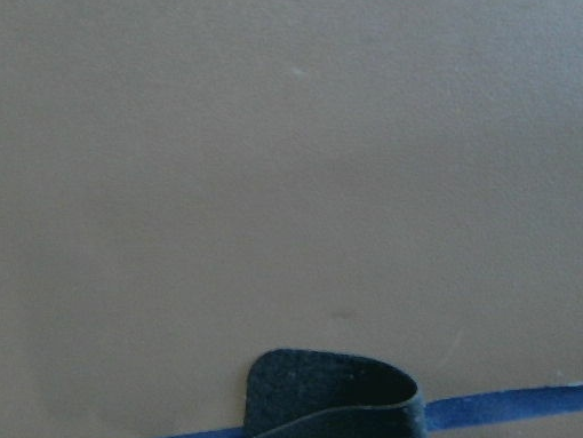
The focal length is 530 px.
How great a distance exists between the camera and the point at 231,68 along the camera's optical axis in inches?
6.03

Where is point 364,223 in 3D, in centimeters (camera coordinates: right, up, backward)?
(2.2, -0.1, -16.0)

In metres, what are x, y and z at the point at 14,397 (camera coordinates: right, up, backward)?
(-0.090, -0.058, -0.169)

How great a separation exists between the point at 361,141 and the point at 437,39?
1.40 inches

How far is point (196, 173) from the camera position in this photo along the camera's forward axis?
0.518 ft

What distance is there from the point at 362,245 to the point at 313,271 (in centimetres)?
1.7

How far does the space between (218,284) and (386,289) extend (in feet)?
0.169

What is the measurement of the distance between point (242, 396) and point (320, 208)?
65 millimetres

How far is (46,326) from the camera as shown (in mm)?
166

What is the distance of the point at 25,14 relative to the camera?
151 millimetres

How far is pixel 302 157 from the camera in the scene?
15.7 cm

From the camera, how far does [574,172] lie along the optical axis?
0.515 ft

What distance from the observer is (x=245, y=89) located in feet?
0.506

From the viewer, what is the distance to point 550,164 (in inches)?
6.17

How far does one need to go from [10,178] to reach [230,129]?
0.069m

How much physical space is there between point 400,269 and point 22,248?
0.117m

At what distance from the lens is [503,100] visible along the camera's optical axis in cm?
15.4

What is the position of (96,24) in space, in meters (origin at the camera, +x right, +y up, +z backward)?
(-0.057, 0.057, -0.151)
